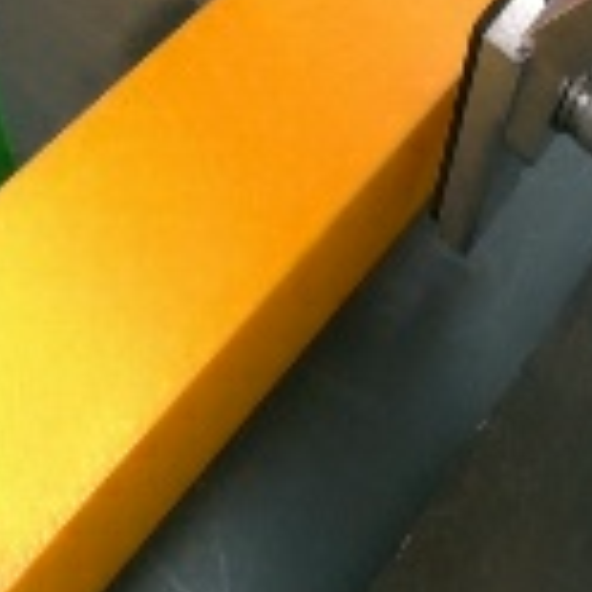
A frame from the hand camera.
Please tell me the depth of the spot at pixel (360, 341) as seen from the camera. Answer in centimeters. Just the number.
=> 14.8
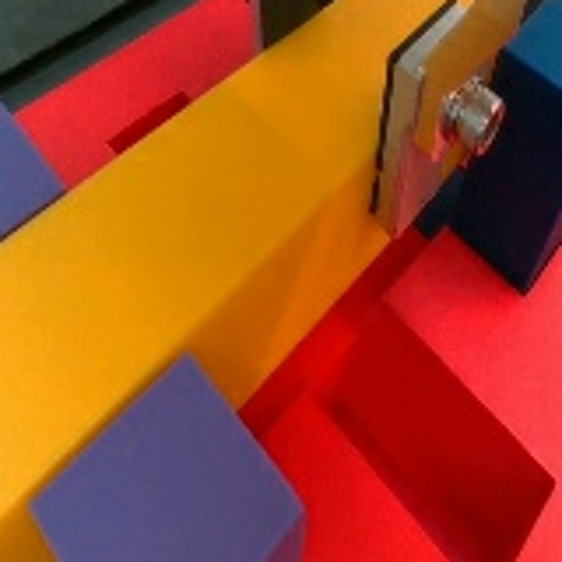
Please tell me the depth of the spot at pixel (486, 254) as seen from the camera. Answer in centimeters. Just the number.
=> 17.7
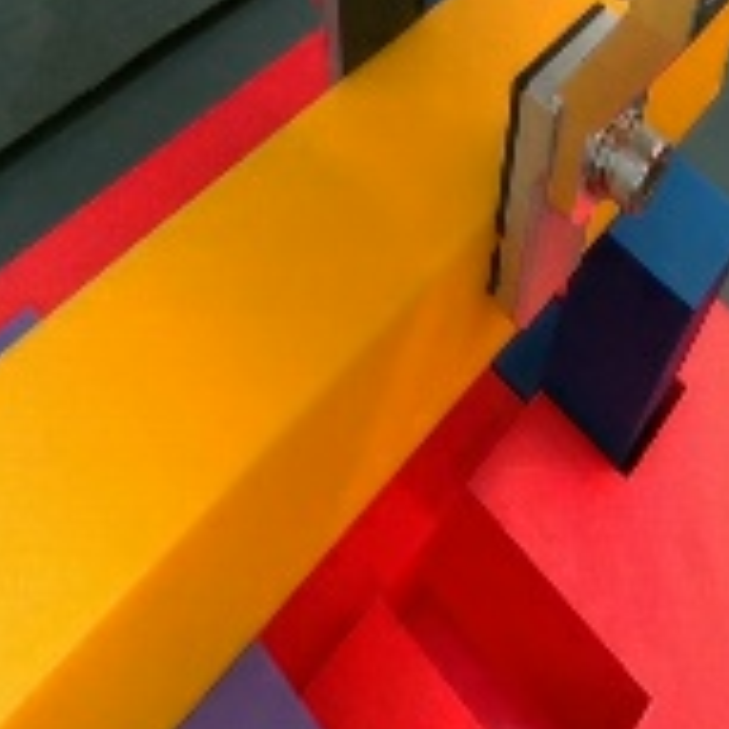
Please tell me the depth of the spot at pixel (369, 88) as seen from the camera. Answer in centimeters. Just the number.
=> 13.6
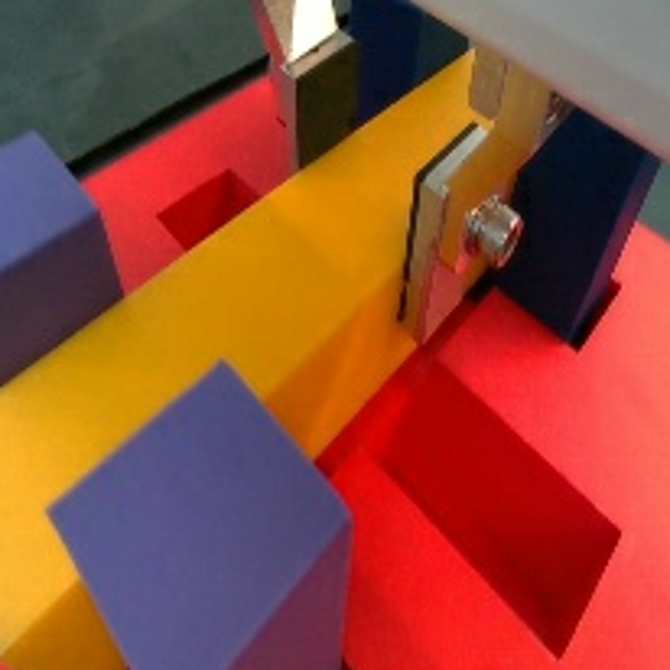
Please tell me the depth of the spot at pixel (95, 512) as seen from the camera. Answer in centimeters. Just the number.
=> 6.7
